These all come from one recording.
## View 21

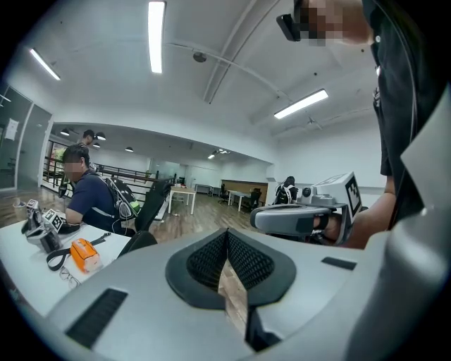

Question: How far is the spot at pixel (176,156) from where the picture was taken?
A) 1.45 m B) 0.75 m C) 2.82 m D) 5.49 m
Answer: D) 5.49 m

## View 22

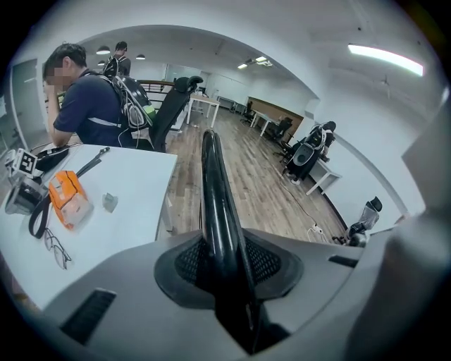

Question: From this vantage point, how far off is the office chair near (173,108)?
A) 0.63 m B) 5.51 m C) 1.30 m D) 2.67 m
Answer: A) 0.63 m

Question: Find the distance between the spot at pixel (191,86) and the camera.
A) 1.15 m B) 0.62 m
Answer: B) 0.62 m

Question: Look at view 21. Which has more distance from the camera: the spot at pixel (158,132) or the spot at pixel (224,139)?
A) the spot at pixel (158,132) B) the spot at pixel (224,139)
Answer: B) the spot at pixel (224,139)

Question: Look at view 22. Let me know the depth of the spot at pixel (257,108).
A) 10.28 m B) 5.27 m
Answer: B) 5.27 m

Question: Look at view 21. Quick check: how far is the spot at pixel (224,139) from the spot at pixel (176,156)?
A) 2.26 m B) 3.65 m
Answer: B) 3.65 m

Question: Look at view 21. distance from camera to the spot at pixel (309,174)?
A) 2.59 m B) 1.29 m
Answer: A) 2.59 m

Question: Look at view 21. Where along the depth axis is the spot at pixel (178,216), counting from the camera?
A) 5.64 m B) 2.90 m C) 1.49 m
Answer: B) 2.90 m

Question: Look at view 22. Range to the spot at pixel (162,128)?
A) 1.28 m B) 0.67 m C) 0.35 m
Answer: B) 0.67 m

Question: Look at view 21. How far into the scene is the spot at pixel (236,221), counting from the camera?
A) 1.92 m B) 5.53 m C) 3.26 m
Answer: C) 3.26 m

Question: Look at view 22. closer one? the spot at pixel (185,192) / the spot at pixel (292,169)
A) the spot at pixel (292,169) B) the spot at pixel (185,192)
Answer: B) the spot at pixel (185,192)

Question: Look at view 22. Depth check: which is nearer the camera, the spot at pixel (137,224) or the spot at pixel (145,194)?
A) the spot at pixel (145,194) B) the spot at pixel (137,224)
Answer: B) the spot at pixel (137,224)

